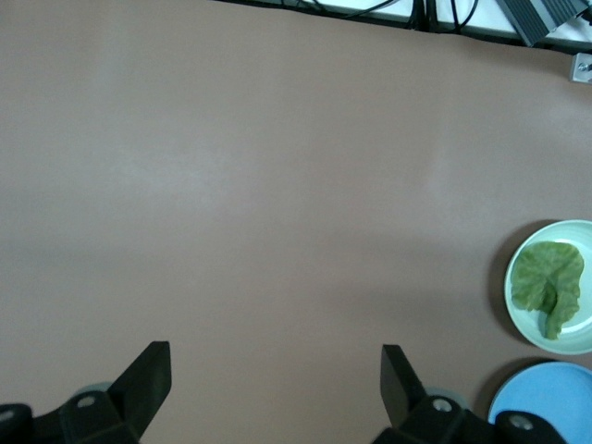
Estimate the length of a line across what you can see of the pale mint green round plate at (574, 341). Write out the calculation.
Actual size ≈ 18.8 cm
Edge pixels: (548, 226), (548, 350)
Apparent size = 350 − 226 = 124 px
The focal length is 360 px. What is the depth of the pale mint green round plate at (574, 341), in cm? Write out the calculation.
Distance from the camera = focal length × actual size ÷ apparent size = 360 × 18.8 ÷ 124 = 54.6 cm
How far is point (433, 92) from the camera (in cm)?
53.5
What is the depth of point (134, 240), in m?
0.539
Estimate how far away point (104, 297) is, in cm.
54.1
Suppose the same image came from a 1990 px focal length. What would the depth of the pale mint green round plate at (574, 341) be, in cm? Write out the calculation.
Distance from the camera = focal length × actual size ÷ apparent size = 1990 × 18.8 ÷ 124 = 301.7 cm
